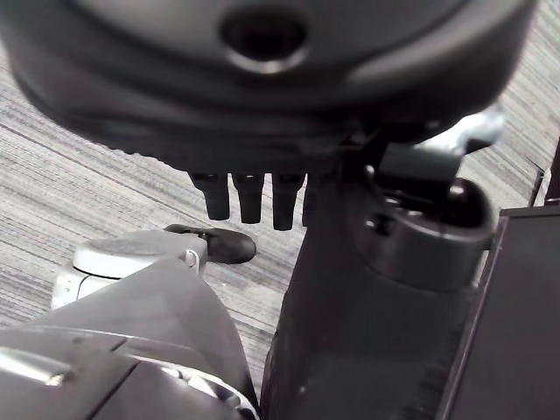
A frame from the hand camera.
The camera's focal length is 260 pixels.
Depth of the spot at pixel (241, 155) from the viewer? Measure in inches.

roughly 2.8 in

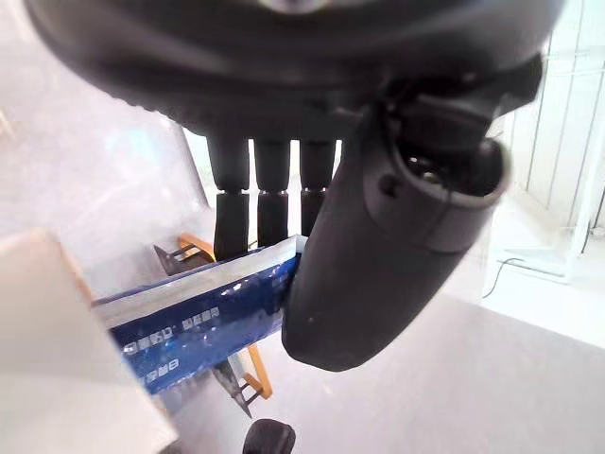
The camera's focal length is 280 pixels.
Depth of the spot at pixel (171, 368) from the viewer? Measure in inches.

roughly 3.2 in

